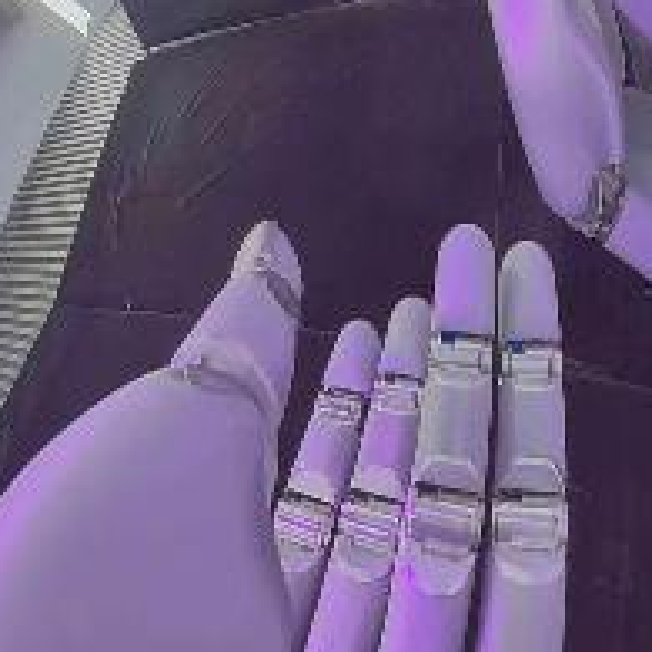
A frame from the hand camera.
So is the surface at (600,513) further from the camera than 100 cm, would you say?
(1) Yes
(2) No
(2)
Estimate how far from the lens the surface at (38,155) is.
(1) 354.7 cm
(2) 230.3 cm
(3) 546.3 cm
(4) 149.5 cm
(4)
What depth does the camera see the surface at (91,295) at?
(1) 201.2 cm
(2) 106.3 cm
(2)
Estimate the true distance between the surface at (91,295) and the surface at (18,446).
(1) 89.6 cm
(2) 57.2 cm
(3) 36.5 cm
(3)
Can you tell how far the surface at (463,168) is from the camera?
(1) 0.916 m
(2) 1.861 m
(1)
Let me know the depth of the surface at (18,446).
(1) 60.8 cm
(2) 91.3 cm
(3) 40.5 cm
(2)
